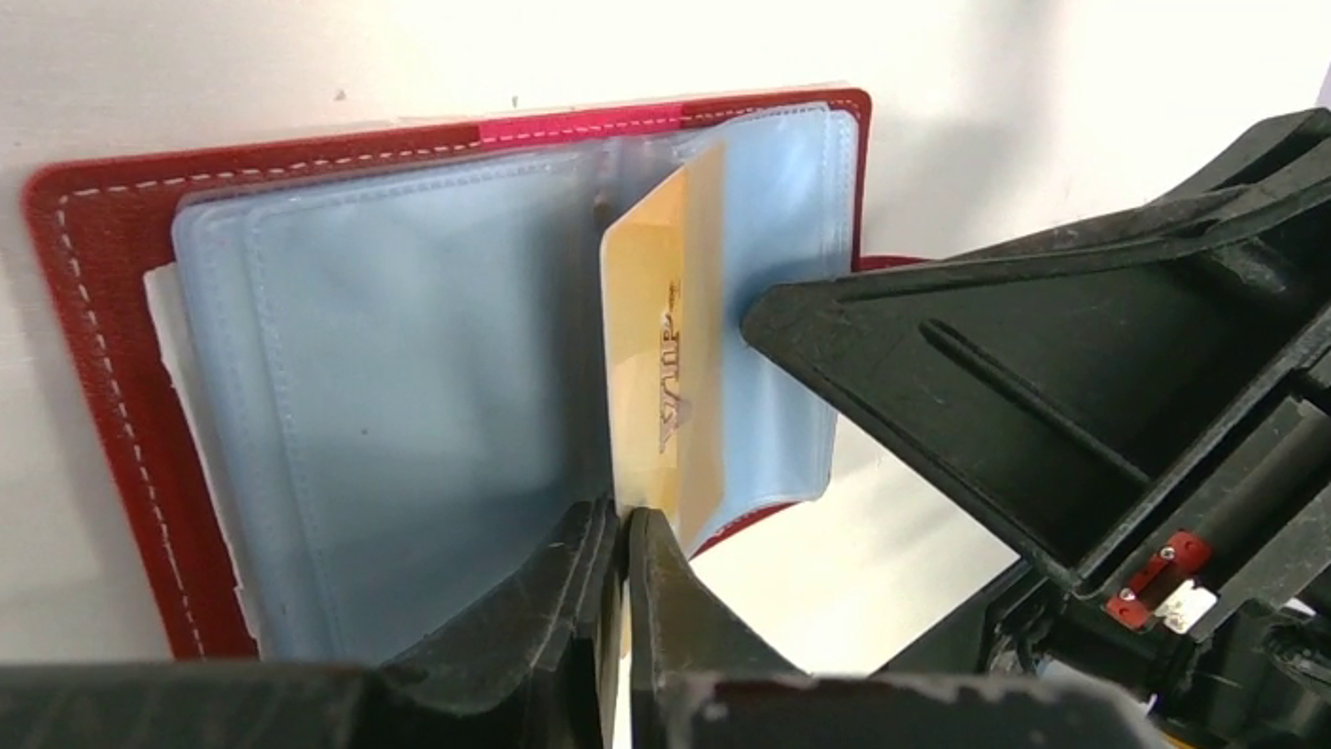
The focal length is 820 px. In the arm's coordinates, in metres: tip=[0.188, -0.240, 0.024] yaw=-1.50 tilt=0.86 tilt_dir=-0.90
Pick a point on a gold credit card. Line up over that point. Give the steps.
Gold credit card: pixel (672, 345)
Spot straight below the gripper: (580, 494)
Offset right in the picture ≈ 0.015 m
Offset up in the picture ≈ 0.029 m
Picture right, in the arm's axes = (cos(yaw), sin(yaw)) = (cos(-1.50), sin(-1.50)) = (0.071, -0.997)
Picture up, in the arm's axes = (-sin(yaw), cos(yaw)) = (0.997, 0.071)
Move = offset right × picture right + offset up × picture up = 0.015 × (0.071, -0.997) + 0.029 × (0.997, 0.071) = (0.030, -0.013) m
Target = tip + move = (0.188, -0.240) + (0.030, -0.013) = (0.218, -0.253) m
Length of the move = √(0.030² + (-0.013)²) = 0.033 m
Already lined up (within 0.02 m)? 0.033 ≥ 0.02, so no
